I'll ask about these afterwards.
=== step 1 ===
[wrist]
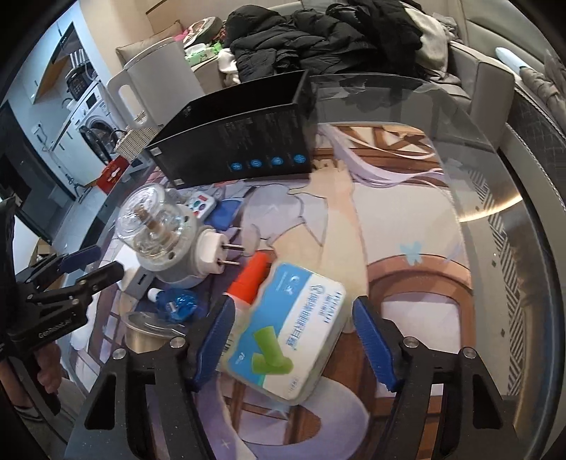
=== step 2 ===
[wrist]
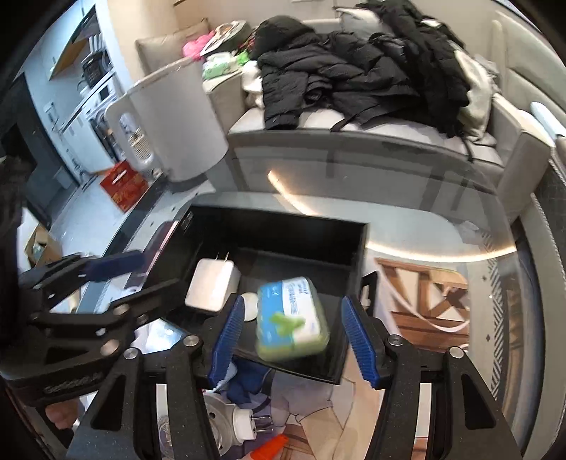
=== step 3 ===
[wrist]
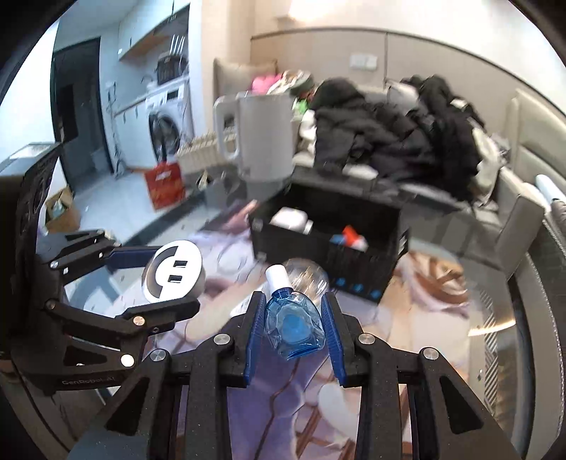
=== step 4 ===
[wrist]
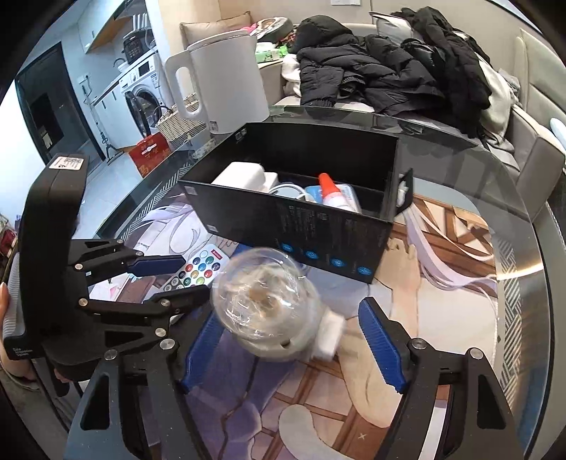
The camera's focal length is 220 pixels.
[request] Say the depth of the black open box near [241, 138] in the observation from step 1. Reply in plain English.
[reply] 169 millimeters, roughly.
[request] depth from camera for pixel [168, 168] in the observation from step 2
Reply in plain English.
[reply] Looks like 349 millimeters.
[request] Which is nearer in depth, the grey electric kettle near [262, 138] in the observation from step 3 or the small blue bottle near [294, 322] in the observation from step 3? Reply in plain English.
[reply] The small blue bottle, it seems.
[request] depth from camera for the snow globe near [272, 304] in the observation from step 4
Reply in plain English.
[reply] The depth is 104 millimeters.
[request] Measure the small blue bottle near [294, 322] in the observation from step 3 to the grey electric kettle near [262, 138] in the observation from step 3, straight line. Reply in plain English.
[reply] roughly 449 millimeters
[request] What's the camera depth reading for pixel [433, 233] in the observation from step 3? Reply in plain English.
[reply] Maybe 354 millimeters.
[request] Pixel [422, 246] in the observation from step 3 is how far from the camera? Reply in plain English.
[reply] About 318 millimeters.
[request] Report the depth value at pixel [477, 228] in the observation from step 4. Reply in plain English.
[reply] It's 179 millimeters away.
